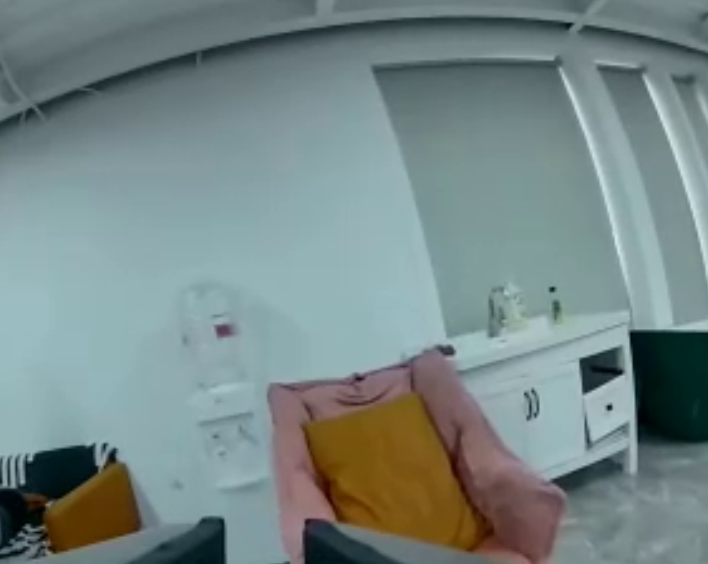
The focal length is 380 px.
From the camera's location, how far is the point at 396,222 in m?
2.095

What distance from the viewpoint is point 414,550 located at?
92 millimetres

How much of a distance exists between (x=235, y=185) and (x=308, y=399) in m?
1.259

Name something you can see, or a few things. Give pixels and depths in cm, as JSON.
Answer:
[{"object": "pillow", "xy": [391, 472], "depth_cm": 98.2}]

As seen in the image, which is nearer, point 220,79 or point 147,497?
point 147,497

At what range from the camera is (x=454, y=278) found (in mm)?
2208

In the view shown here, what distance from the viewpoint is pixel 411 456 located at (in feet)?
3.374

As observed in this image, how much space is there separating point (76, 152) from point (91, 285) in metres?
0.830

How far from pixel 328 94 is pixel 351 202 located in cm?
67.3

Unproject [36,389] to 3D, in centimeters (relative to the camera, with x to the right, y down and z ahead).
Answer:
(-172.8, 56.5, 156.3)

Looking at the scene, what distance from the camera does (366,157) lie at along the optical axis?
2.121m

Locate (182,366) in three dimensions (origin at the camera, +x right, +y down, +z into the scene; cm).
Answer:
(-86.3, 42.5, 176.1)

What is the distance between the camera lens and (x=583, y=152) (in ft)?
8.533

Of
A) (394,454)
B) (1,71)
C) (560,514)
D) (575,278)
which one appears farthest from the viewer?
(575,278)

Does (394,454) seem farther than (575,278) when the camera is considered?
No

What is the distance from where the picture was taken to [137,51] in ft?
5.870

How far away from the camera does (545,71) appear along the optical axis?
2663mm

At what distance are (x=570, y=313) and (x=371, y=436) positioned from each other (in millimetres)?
1859
